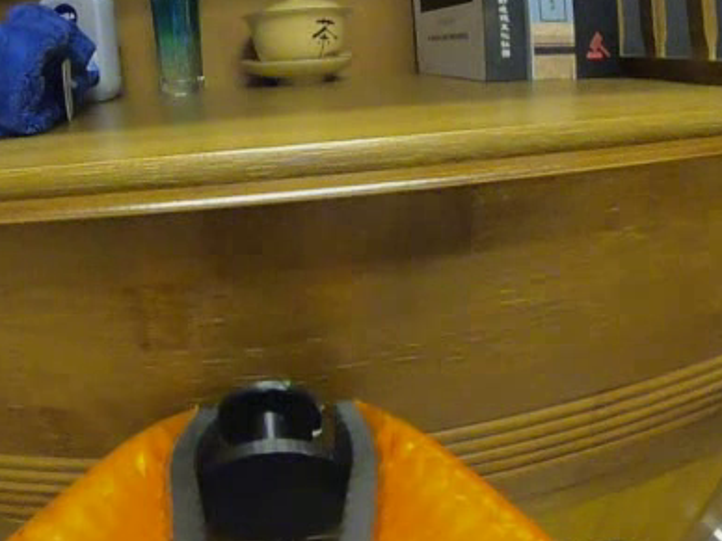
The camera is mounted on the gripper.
**Question:** What is the distance between the camera and the slim teal bottle at <173, 12>?
**Answer:** approx. 39.7 cm

**Question:** So is the saucer at <296, 73> further from the camera than 22 cm, would you say?
**Answer:** yes

**Question:** Based on this photo, what's the distance between the slim teal bottle at <173, 12> and the point at <56, 329>?
**Answer:** approx. 34.7 cm

**Question:** How far from the camera would you say the point at <529, 144> is?
**Answer:** approx. 17.2 cm

**Question:** In this image, which is closer: the point at <64, 51> or the point at <516, 441>?
**Answer:** the point at <516, 441>

